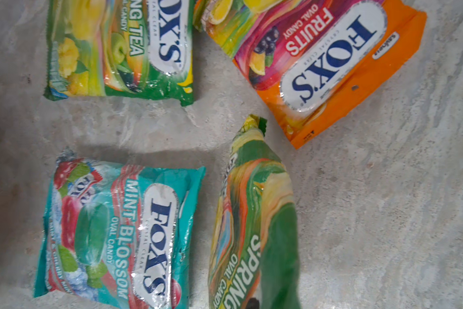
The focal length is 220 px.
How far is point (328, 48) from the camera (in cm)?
18.2
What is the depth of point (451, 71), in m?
0.194
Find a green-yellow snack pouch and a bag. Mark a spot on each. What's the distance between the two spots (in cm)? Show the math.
Green-yellow snack pouch: pixel (119, 13), depth ≈ 19.7 cm
Bag: pixel (119, 211), depth ≈ 18.8 cm
Gap in the image plane ≈ 16.2 cm
Depth gap = 19.7 − 18.8 = 0.9 cm
Total distance = √(gap in the image plane² + depth gap²) = √(16.2² + 0.9²) = 16.2 cm
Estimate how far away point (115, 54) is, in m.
0.199
